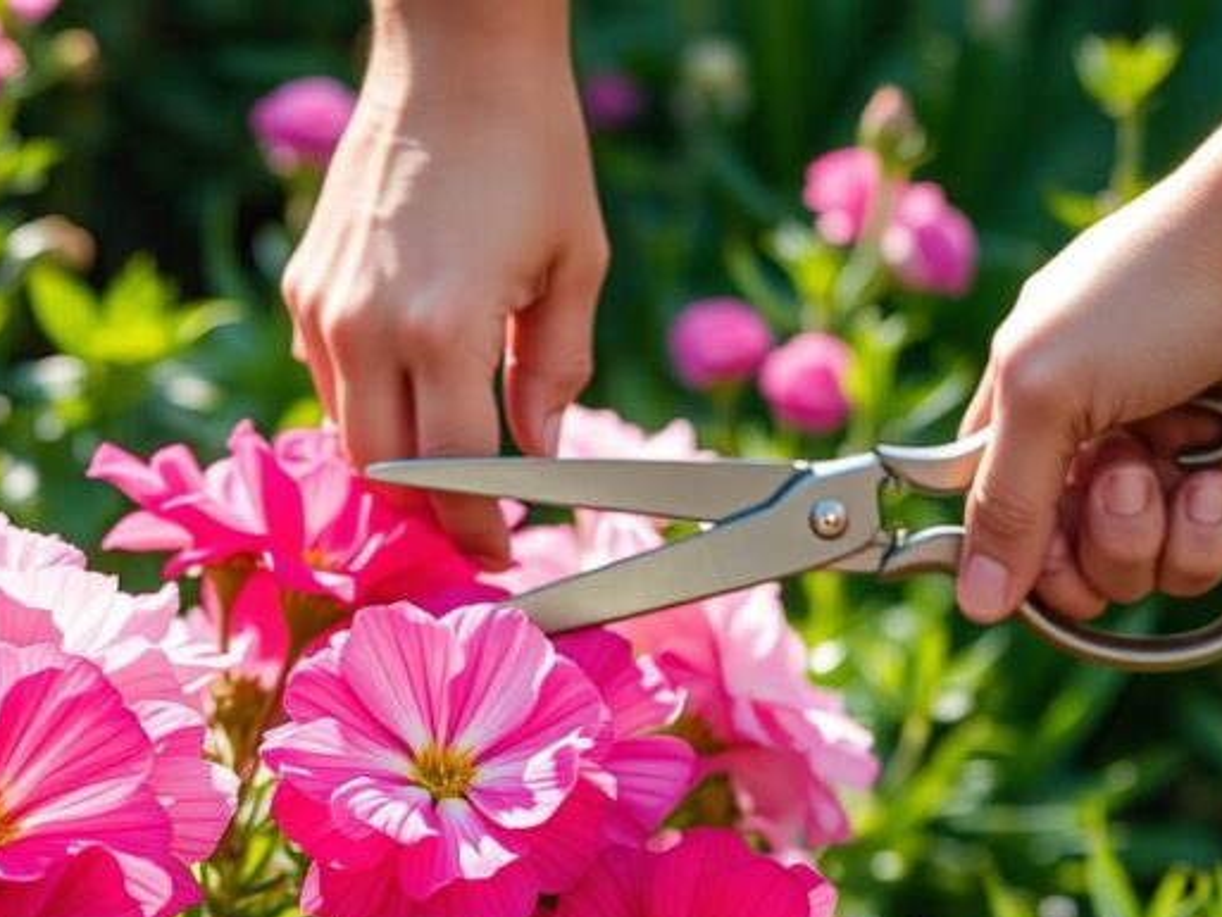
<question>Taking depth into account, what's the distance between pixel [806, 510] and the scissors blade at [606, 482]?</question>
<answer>Approximately 1.9 inches.</answer>
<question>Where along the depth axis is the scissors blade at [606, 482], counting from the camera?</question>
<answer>32.9 inches from the camera.</answer>
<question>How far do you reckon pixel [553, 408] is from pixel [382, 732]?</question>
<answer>Roughly 6.6 inches.</answer>
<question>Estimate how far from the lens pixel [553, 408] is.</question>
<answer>Somewhere near 34.3 inches.</answer>
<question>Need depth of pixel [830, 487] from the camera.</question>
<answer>32.8 inches from the camera.</answer>
